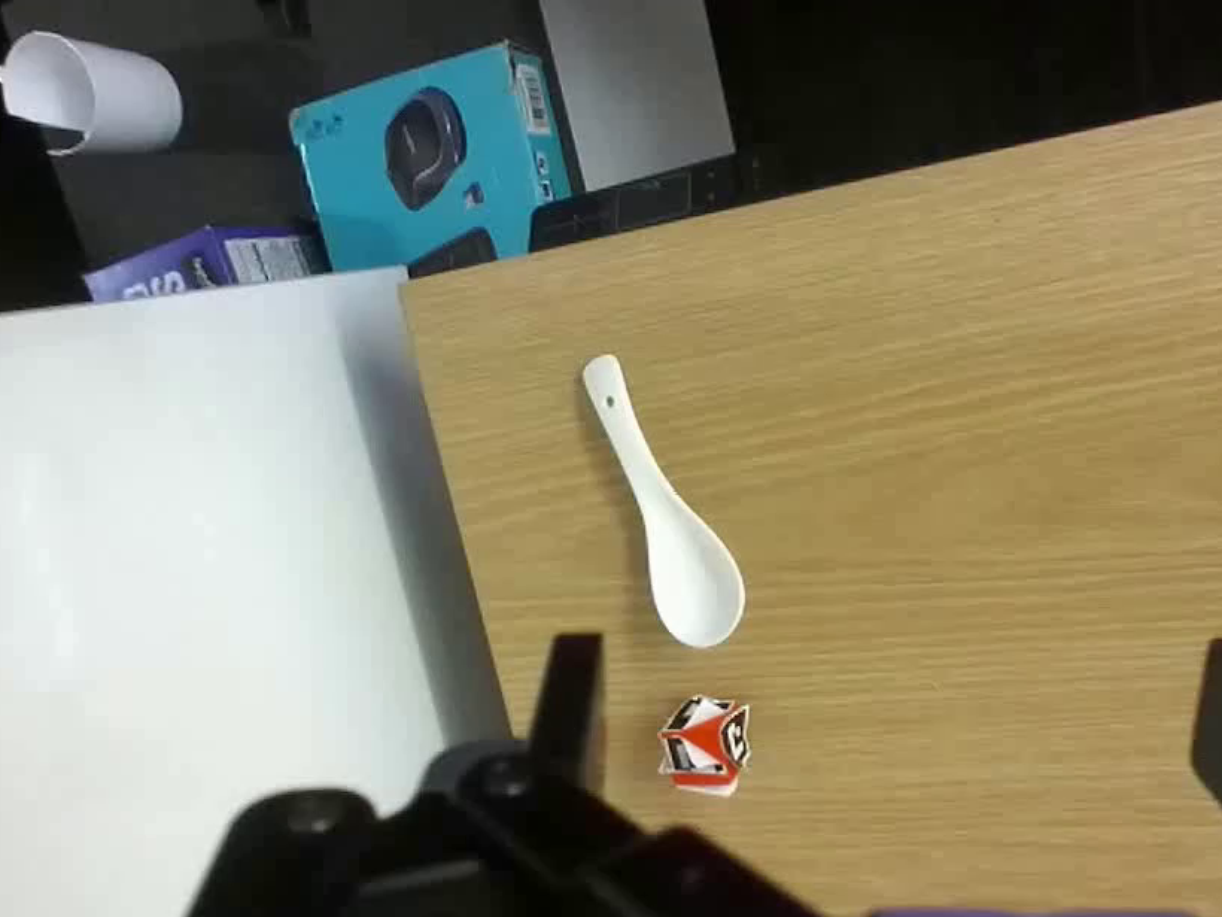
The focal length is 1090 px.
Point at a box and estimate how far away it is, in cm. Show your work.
Pixel: (429, 146)
Endpoints: (317, 206), (558, 133)
Apparent size = sqrt((558 - 317)^2 + (206 - 133)^2) = 252 px
Actual size: about 17.1 cm
Distance = focal length * actual size / apparent size = 1090 * 17.1 / 252 = 74.0 cm
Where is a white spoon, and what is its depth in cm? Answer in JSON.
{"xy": [687, 556], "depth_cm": 51.5}
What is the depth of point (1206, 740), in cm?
15.9
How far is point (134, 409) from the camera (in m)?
0.464
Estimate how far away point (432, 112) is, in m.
0.691
